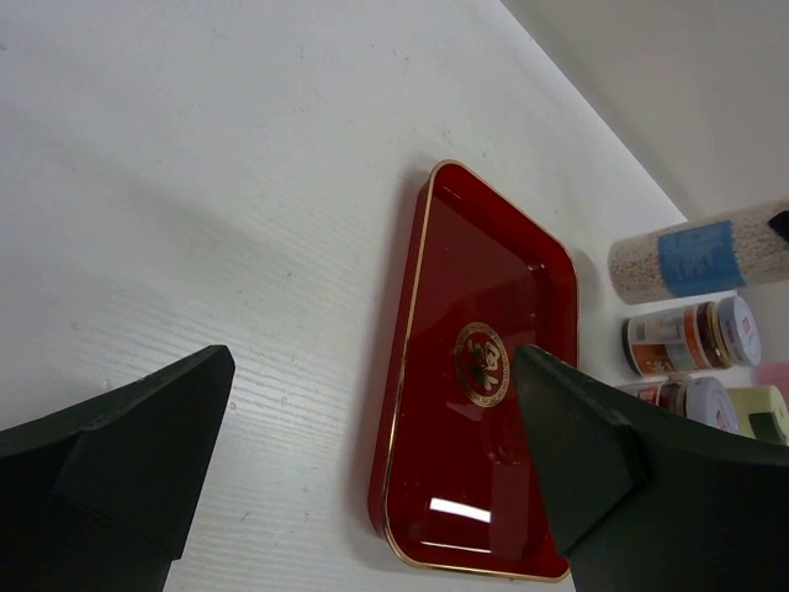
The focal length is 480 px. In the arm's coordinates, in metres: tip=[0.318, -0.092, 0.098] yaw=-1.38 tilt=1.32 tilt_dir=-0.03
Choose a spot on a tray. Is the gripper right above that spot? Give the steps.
Tray: pixel (488, 283)
Going straight down, the gripper lands at: (247, 393)
Offset right in the picture: about 0.169 m
Offset up in the picture: about 0.096 m
Picture right, in the arm's axes = (cos(yaw), sin(yaw)) = (cos(-1.38), sin(-1.38)) = (0.190, -0.982)
Picture up, in the arm's axes = (-sin(yaw), cos(yaw)) = (0.982, 0.190)
Move = offset right * picture right + offset up * picture up = 0.169 * (0.190, -0.982) + 0.096 * (0.982, 0.190) = (0.126, -0.148) m
Target = tip + move = (0.318, -0.092) + (0.126, -0.148) = (0.444, -0.240) m
Length of the move = sqrt(0.126^2 + (-0.148)^2) = 0.194 m
Lined up (within 0.02 m)? 0.194 >= 0.02, so no
